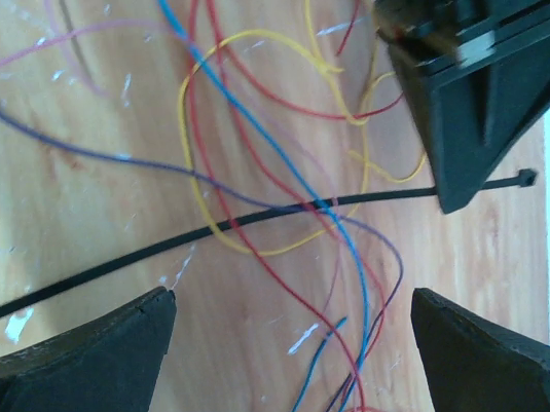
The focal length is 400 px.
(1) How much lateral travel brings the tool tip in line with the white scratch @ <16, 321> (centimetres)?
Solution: Left by 9.3 cm
